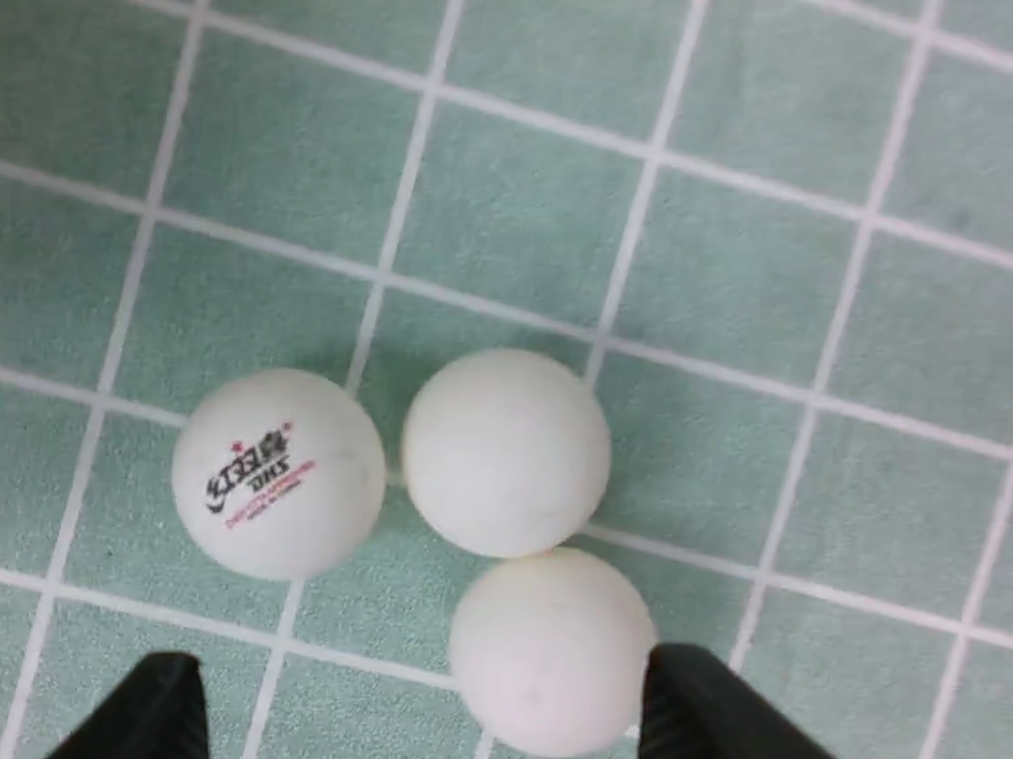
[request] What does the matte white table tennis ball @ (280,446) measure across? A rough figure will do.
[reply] approximately 4 cm
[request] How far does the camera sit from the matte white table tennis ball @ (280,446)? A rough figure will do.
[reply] approximately 21 cm
